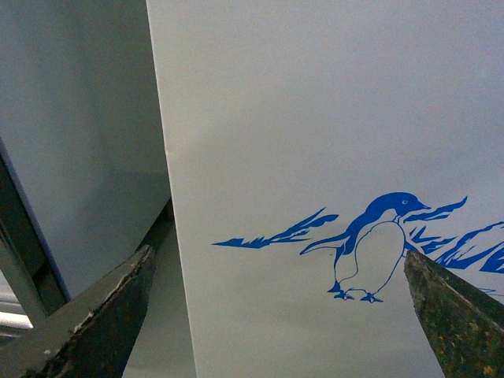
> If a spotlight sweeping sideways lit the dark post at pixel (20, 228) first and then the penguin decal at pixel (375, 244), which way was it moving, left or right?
right
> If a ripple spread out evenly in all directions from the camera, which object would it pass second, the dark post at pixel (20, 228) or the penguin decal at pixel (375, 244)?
the dark post
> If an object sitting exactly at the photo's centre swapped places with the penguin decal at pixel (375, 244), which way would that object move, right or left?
right
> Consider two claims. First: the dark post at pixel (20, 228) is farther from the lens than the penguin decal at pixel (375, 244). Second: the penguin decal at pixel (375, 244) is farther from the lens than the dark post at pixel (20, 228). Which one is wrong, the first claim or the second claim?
the second claim
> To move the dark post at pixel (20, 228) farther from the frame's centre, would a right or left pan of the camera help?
right
